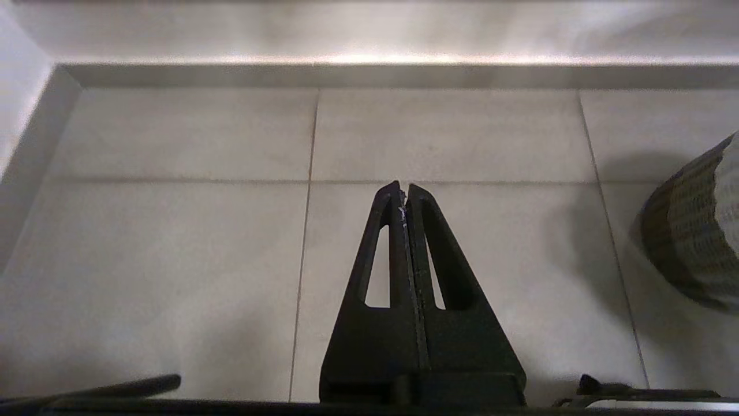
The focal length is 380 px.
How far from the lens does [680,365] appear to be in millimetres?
611

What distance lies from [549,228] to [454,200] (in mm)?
186

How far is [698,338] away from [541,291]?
26.1cm

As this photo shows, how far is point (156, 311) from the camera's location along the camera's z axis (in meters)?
0.672

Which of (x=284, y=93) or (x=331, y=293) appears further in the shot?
(x=284, y=93)

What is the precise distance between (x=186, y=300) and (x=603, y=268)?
753mm

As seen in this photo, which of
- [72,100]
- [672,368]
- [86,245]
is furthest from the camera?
[72,100]

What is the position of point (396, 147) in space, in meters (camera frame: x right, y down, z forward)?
(0.056, -0.127, 0.784)

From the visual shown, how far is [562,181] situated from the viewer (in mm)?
743

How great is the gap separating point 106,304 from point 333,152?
50.9cm

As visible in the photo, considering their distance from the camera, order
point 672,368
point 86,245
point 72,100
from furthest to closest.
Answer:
point 72,100, point 86,245, point 672,368

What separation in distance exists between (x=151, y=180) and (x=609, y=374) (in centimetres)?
91.3

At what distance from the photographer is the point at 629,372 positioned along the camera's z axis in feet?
1.995

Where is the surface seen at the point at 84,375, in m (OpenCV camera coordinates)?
(-0.486, 0.286, 0.637)

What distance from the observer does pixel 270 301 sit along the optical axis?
67.2 centimetres

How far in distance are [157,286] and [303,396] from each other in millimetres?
336

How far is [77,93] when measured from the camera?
0.847 metres

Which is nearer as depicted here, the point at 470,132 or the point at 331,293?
the point at 331,293

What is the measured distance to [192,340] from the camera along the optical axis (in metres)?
0.652

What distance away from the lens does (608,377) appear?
0.607 meters

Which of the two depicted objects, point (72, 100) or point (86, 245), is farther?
point (72, 100)

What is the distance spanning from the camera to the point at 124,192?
2.496ft

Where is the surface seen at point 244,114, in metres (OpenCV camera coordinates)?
(-0.271, -0.205, 0.822)
